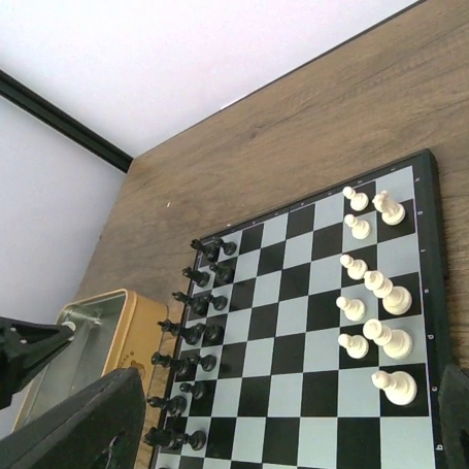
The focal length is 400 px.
For the fingers to line up with the tan tray near column 118, row 332, the hand should shift 7.1 inches left.
For the fingers to line up with the whitish pawn near column 400, row 387, the hand should shift 2.6 inches right.
In the eye-in-hand camera, the up/down gap between the gripper's aim and the board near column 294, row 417 is 6.5 inches down.
Measured from the camera, the board is 11.5 inches away.
The approach depth from the fingertips to the tan tray near column 118, row 332 is about 10.6 inches.
